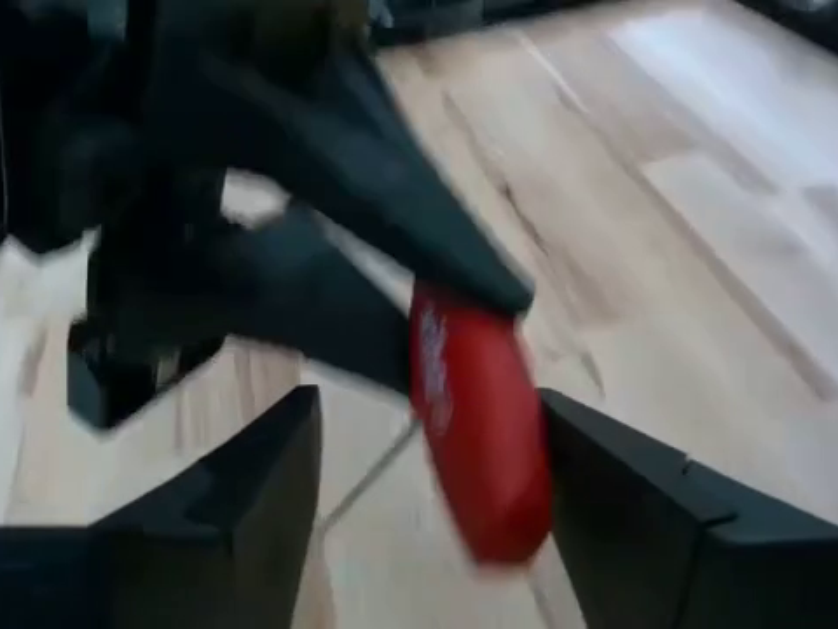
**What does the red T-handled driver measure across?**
19 millimeters

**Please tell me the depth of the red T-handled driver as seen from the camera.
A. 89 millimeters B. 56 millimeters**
A. 89 millimeters

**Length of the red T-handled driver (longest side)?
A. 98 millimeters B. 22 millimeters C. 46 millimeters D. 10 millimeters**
C. 46 millimeters

